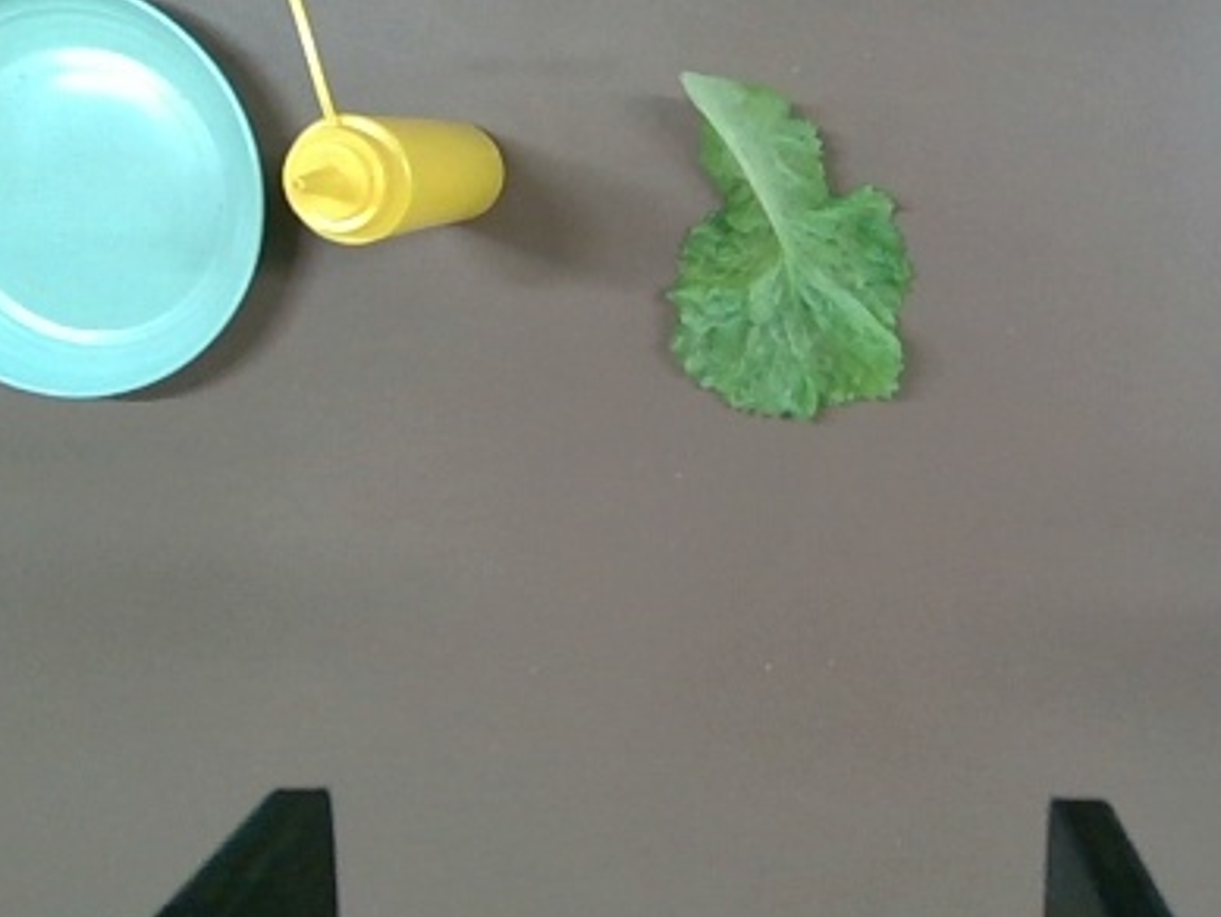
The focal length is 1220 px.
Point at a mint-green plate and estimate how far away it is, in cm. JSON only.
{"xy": [54, 158], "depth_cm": 58.6}
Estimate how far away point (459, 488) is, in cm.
61.2
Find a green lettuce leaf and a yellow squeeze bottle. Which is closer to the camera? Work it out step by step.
Green lettuce leaf: at (792, 274), depth ≈ 56.5 cm
Yellow squeeze bottle: at (368, 180), depth ≈ 43.7 cm
Compare the depths: 43.7 < 56.5
Closer: yellow squeeze bottle
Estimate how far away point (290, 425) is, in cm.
61.0
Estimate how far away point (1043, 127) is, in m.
0.569
